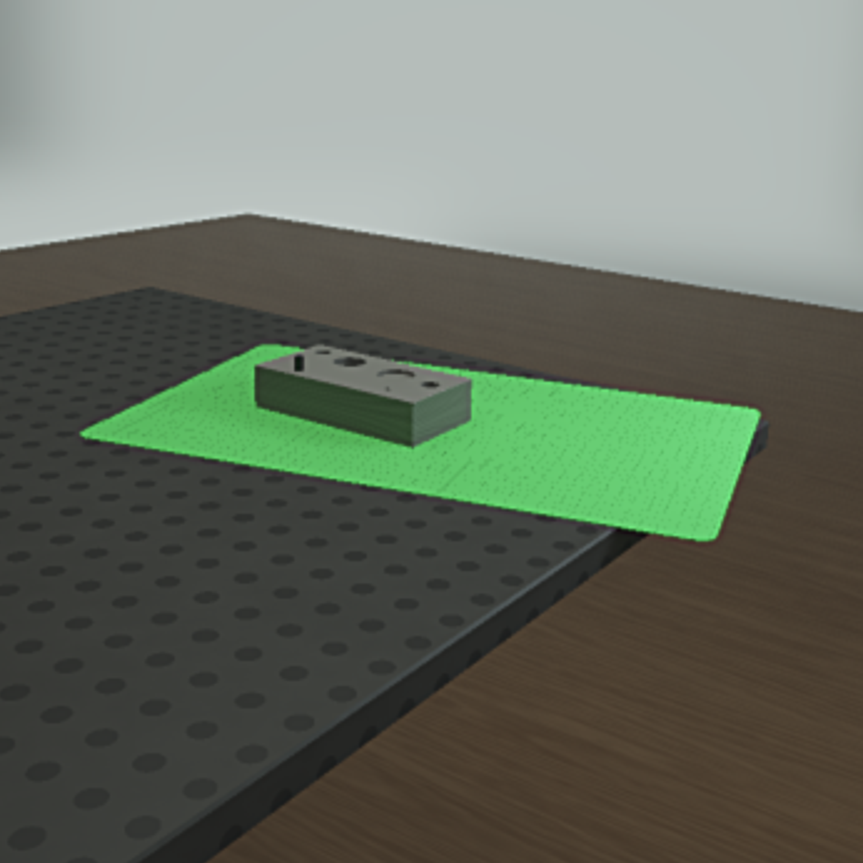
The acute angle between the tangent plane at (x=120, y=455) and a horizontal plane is 1°.
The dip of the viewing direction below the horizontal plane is 19°.
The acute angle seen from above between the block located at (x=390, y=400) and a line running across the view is 34°.
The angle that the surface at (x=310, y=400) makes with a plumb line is 0°.
